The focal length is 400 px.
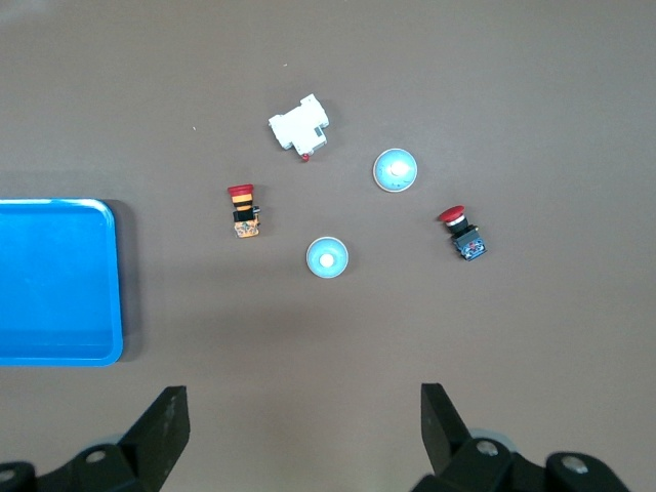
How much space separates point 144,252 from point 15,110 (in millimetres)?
291

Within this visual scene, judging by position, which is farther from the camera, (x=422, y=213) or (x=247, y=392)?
(x=247, y=392)

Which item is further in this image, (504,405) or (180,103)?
(504,405)

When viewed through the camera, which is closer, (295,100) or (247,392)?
(295,100)

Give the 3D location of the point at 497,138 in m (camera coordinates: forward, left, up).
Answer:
(0.588, -0.249, 0.162)

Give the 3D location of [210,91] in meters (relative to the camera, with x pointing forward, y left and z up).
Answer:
(0.594, 0.180, 0.235)

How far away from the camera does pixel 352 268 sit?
2.031 ft

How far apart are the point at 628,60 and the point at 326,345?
0.614 meters

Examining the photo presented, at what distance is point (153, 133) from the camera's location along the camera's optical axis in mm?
604

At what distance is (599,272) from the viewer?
23.81 inches

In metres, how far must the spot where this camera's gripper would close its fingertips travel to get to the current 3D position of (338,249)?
0.431

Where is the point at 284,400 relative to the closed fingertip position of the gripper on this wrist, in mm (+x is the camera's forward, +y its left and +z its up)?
(485, 64, -191)

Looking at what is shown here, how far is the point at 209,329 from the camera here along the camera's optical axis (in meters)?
0.638

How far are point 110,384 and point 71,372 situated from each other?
0.068 metres

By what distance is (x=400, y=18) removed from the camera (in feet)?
1.878

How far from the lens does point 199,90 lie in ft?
1.950

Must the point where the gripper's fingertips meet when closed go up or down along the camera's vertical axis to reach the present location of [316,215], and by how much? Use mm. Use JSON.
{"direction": "up", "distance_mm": 109}

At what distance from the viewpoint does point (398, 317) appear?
625 mm

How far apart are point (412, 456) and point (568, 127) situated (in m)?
0.571

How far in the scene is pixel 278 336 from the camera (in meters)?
0.636

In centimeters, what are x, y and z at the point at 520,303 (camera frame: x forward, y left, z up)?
(61.6, -29.6, -8.8)

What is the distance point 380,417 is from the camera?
647 mm

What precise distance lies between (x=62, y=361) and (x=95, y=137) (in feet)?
1.168

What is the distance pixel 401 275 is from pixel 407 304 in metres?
0.048

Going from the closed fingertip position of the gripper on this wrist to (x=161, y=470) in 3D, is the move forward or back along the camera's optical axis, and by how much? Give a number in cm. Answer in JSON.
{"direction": "back", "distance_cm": 3.9}
